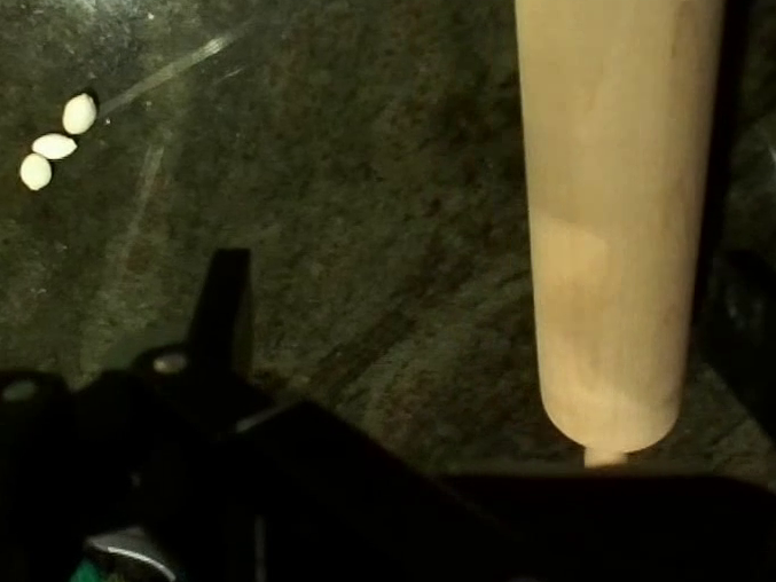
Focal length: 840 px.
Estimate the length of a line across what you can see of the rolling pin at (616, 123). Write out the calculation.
Actual size: about 5.7 cm
Edge pixels: (523, 115), (708, 131)
Size in the image = sqrt((708 - 523)^2 + (131 - 115)^2) = 186 px
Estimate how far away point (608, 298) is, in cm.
30.7
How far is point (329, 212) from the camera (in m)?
0.378
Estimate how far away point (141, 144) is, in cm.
36.3
